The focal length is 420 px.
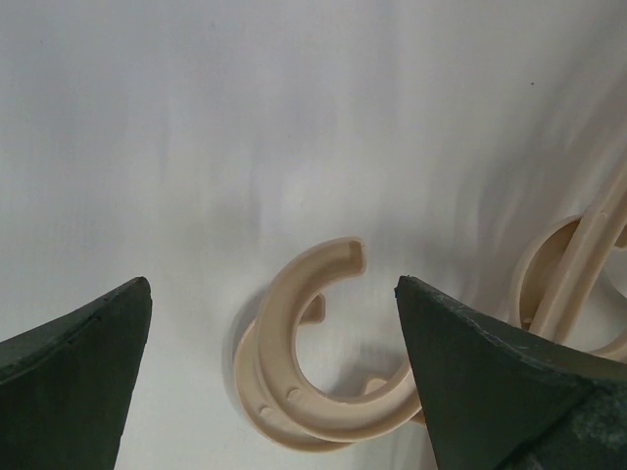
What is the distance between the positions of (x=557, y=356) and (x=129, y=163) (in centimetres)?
17.9

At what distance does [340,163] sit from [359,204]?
2.2cm

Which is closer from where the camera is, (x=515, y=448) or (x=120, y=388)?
(x=515, y=448)

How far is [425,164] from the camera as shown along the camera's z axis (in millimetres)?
215

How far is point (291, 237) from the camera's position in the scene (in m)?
0.205

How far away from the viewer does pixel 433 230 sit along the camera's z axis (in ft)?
0.711

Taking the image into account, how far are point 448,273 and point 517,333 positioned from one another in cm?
12.3

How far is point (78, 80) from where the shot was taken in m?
0.185

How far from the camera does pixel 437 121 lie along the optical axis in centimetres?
21.5

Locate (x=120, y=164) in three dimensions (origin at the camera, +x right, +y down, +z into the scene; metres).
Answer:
(-0.090, -0.033, 0.189)

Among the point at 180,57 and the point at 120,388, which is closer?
the point at 120,388

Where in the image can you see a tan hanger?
(321, 412)

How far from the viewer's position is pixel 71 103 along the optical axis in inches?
7.25

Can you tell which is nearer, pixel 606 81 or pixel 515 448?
pixel 515 448

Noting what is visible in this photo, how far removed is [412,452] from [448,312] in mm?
143

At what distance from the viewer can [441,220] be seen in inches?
8.56

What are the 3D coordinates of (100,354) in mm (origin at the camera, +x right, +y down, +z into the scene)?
(-53, 30, 99)

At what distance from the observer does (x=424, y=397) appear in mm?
127
